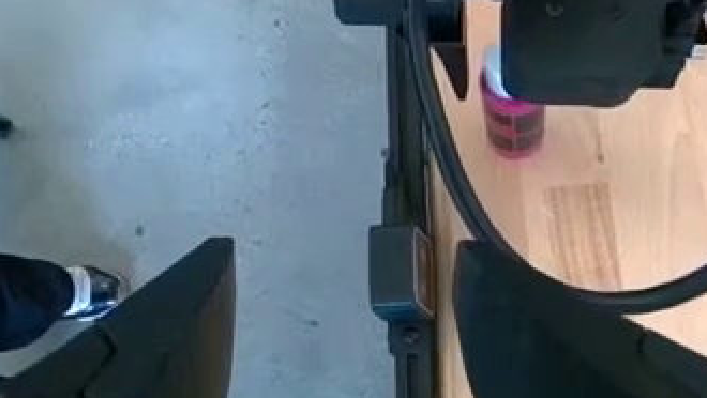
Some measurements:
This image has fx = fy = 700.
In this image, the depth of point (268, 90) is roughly one hundred forty-six centimetres.
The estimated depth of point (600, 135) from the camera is forty-two centimetres.
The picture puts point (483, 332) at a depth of ten centimetres.
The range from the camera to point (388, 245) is thirty-seven centimetres.
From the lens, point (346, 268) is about one hundred thirty-one centimetres away.
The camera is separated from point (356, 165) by one hundred thirty-seven centimetres.
